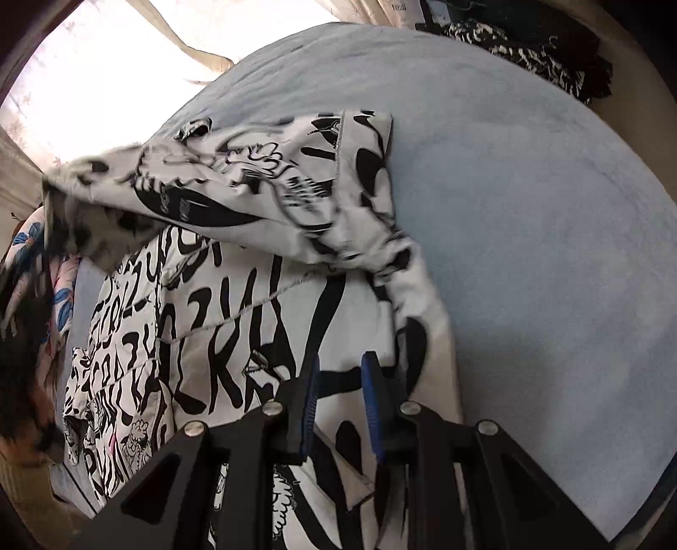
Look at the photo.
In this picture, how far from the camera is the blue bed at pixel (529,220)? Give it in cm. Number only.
14.6
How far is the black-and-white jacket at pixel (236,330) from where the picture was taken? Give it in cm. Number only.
21.4
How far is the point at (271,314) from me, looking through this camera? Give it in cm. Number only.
20.3
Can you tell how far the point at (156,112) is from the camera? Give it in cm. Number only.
74.4
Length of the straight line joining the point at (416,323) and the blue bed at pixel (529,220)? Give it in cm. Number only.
11.9
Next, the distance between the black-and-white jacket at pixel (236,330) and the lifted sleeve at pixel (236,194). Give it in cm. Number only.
12.3
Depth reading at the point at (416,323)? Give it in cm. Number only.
13.9
